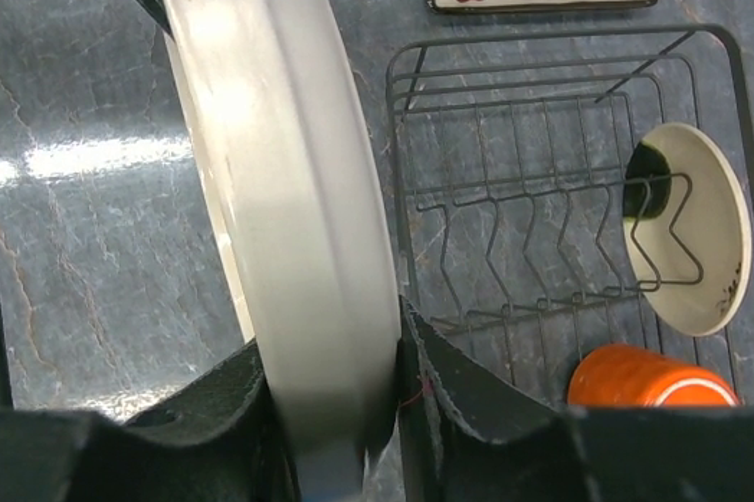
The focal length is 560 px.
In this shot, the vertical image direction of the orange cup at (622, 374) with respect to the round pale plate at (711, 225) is down.
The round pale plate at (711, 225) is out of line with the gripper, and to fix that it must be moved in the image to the left.
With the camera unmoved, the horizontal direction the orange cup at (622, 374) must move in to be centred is left.
